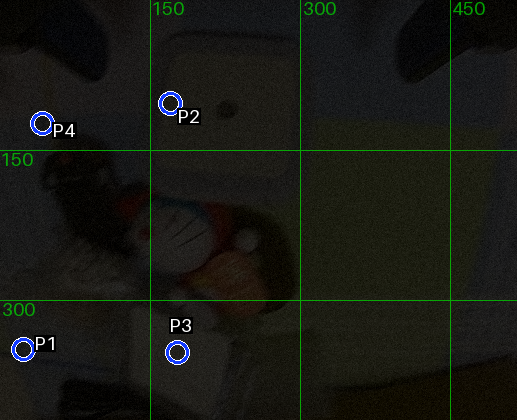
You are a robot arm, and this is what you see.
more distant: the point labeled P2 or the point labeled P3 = point labeled P3
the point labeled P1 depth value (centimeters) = 30.3
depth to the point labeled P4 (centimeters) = 22.4
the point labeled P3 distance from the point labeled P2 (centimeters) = 12.7
